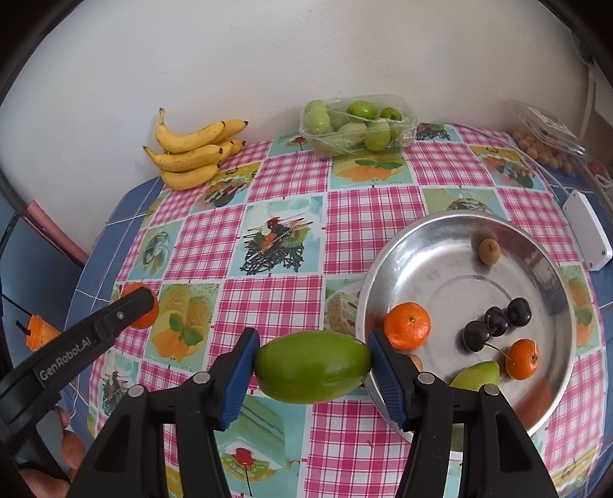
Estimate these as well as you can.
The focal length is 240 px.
<question>How far is the spot at (202, 243) from me, looking through this camera? (Unit: centimetres)</question>
<answer>Approximately 32.7 cm.</answer>
<question>How far is the spot at (416, 250) from me, looking through this camera? (Unit: centimetres)</question>
<answer>Approximately 22.2 cm.</answer>
<question>How far is the spot at (343, 370) from me, looking through this camera? (Unit: centimetres)</question>
<answer>Approximately 9.2 cm.</answer>
